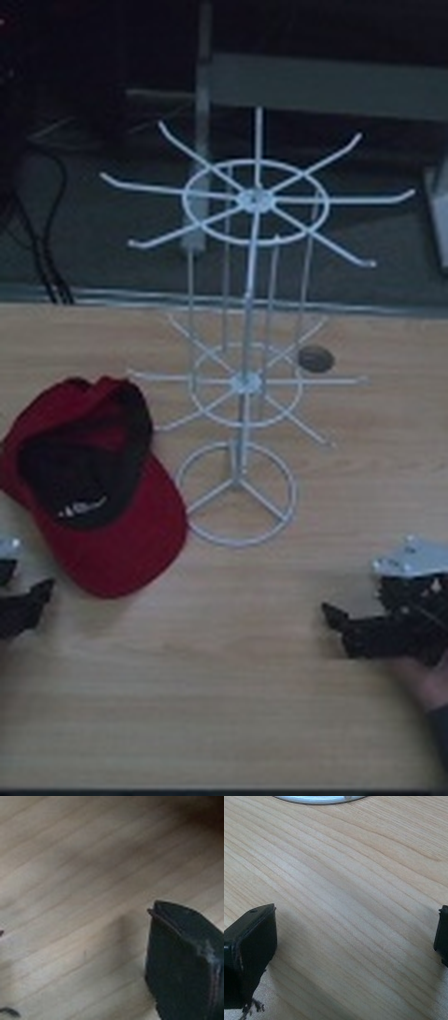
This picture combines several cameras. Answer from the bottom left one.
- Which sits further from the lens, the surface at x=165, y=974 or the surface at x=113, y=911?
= surface at x=113, y=911
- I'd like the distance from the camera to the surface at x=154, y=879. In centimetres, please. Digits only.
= 12.7
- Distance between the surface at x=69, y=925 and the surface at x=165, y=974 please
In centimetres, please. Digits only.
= 3.7
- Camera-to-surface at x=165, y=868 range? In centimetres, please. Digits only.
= 13.0
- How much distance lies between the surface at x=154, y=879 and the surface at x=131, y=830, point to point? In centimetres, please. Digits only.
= 1.9
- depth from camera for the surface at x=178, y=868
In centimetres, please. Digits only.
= 13.1
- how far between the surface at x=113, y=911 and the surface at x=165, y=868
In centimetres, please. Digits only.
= 2.3
